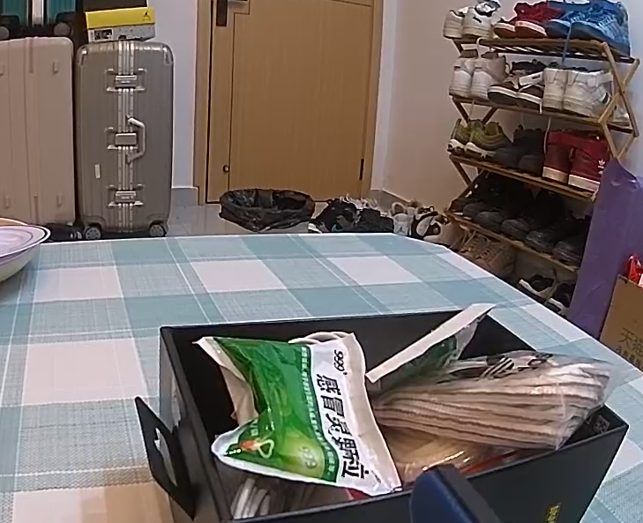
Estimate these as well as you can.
The camera is separated from pixel (524, 59) by 5.5 feet.
From the viewpoint, pixel (492, 16) is farther than pixel (199, 252) by approximately 3.7 feet.
The z-distance from the camera to pixel (615, 310) is 4.2 feet.
The z-distance from the camera to pixel (293, 197) is 5.0 feet.
Pixel (613, 103) has a depth from the camera of 4.5 feet.
The depth at pixel (248, 4) is 7.5 feet.
